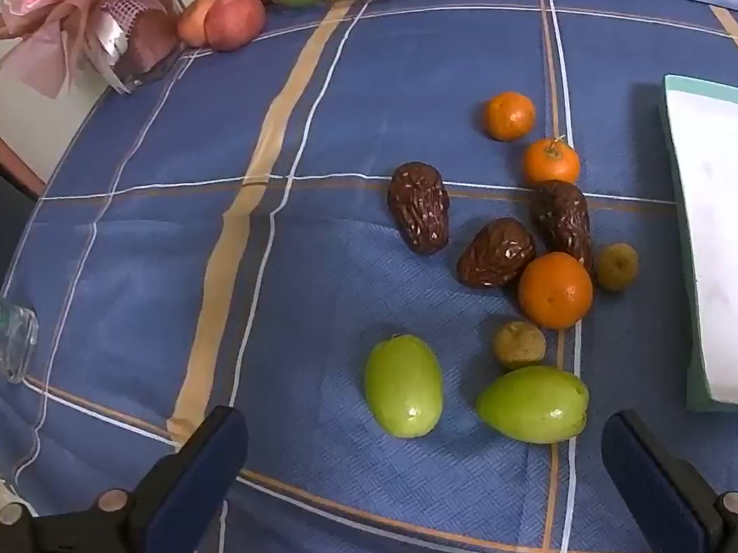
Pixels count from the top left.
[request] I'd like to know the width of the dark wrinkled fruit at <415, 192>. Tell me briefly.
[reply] Probably around 33 mm.
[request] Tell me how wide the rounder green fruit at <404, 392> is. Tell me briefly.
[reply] Just about 37 mm.
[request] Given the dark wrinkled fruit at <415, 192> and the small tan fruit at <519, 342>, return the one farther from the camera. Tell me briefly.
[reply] The dark wrinkled fruit, by depth.
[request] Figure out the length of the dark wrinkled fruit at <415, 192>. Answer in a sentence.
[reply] I'd put the dark wrinkled fruit at <415, 192> at 56 mm.
